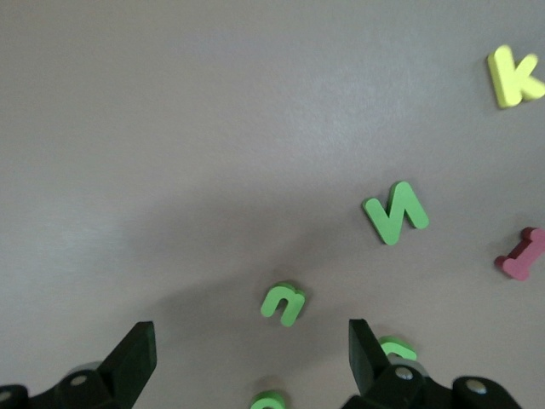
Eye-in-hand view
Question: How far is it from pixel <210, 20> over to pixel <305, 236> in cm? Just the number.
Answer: 14.6

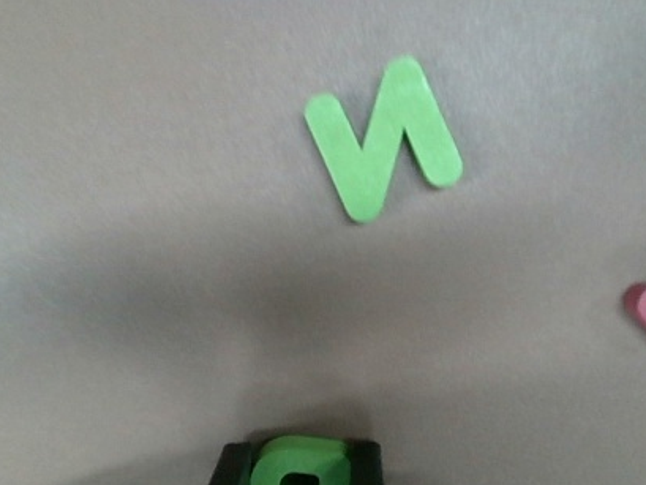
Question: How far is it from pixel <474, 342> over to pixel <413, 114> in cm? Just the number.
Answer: 5.8

